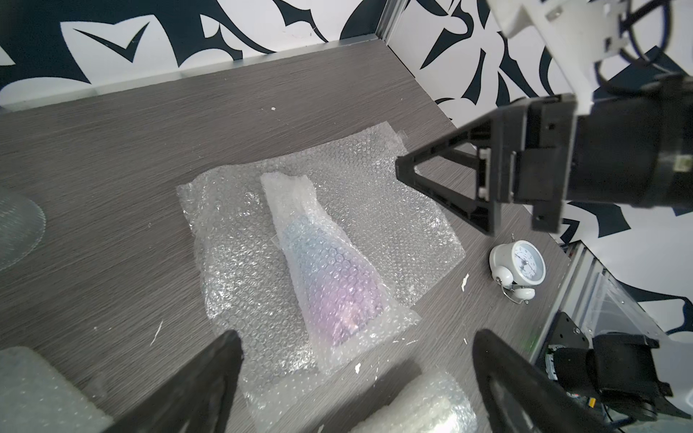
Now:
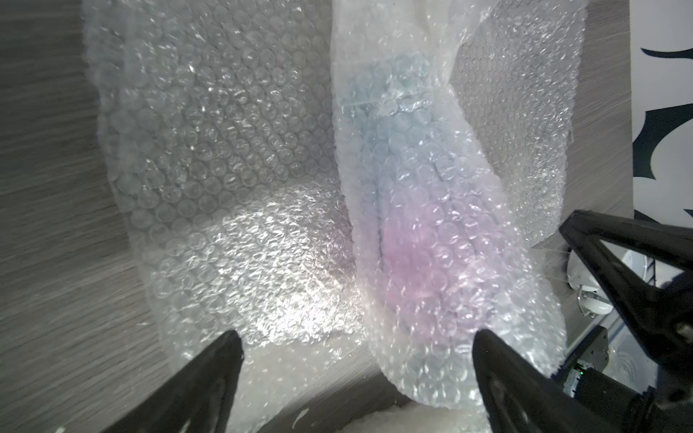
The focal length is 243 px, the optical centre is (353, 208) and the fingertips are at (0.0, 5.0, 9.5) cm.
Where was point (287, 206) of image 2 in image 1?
[280, 295]
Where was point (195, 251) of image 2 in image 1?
[240, 329]
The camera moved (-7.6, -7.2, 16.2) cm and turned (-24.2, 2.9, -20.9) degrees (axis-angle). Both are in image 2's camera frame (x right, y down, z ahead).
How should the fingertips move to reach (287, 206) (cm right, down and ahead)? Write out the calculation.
Same point in image 1: (280, 295)
Lens distortion: small, but non-square pixels can throw off triangulation
Depth by eye ≈ 16.4 cm
Right of the camera = (x − centre x) × depth ÷ focal length = (287 − 353) × 16.4 ÷ 243 = -4.5 cm
Down from the camera = (y − centre y) × depth ÷ focal length = (206 − 208) × 16.4 ÷ 243 = -0.1 cm
From the fingertips = (right, down, depth) − fingertips = (-4.5, -0.1, 16.4) − (0.0, 5.0, 9.5) = (-4.5, -5.1, 6.9) cm
Is that point where the fingertips would close? no
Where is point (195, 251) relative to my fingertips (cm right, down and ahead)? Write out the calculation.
Same point in image 1: (240, 329)
Lens distortion: small, but non-square pixels can throw off triangulation
Depth by eye ≈ 14.4 cm
Right of the camera ≈ -9.4 cm
Down from the camera ≈ 2.4 cm
From the fingertips = (right, down, depth) − fingertips = (-9.4, 2.4, 14.4) − (0.0, 5.0, 9.5) = (-9.4, -2.6, 4.9) cm
Is that point where the fingertips would close? no
